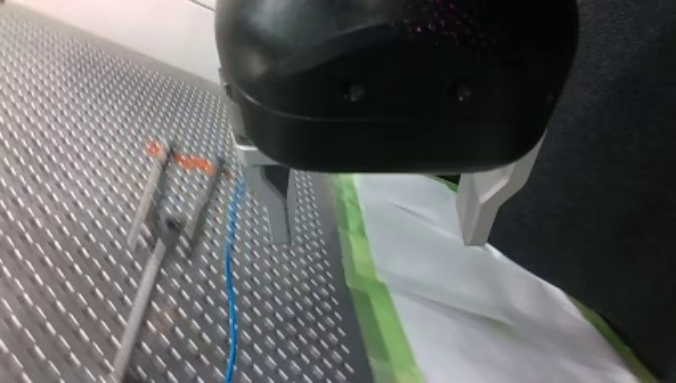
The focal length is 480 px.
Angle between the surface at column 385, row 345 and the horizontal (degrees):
0
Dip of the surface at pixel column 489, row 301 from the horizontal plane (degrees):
6
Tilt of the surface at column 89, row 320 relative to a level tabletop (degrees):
0
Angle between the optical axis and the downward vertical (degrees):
67
